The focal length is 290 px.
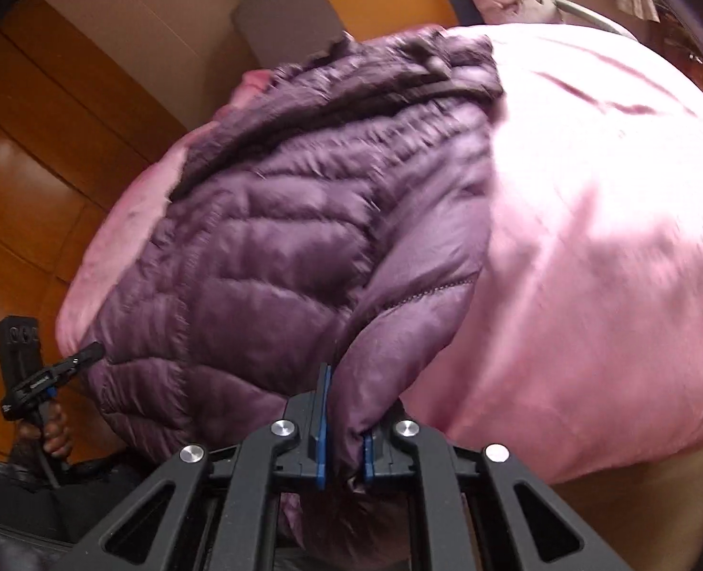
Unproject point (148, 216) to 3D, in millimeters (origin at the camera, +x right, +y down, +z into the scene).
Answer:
(-393, -140, 467)

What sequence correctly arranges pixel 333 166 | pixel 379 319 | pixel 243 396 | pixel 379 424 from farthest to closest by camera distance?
pixel 333 166 → pixel 243 396 → pixel 379 319 → pixel 379 424

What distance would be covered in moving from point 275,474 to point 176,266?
9.62 inches

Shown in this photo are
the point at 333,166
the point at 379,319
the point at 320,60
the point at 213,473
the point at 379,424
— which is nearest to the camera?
the point at 213,473

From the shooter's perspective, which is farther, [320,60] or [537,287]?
[320,60]

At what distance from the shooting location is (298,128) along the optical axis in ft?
0.965

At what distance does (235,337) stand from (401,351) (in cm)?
12.9

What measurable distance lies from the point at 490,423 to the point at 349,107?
0.295 metres

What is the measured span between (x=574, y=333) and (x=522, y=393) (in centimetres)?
3.7

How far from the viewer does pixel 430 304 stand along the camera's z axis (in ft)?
0.344

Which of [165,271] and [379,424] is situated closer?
[379,424]

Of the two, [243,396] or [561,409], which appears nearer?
[561,409]

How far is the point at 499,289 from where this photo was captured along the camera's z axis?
13.1 centimetres

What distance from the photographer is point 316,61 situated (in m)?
0.417

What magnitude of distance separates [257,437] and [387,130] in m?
0.240

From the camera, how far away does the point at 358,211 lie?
0.191 metres

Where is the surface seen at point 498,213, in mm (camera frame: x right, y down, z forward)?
(84, -42, 150)

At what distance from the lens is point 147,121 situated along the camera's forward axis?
1176 mm

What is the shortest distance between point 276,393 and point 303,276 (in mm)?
75

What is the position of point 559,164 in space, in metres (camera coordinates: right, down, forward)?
(0.142, -0.084, 0.153)

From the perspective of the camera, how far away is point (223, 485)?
0.061 m

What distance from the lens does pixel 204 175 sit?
13.69 inches

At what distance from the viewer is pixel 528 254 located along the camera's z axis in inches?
5.18
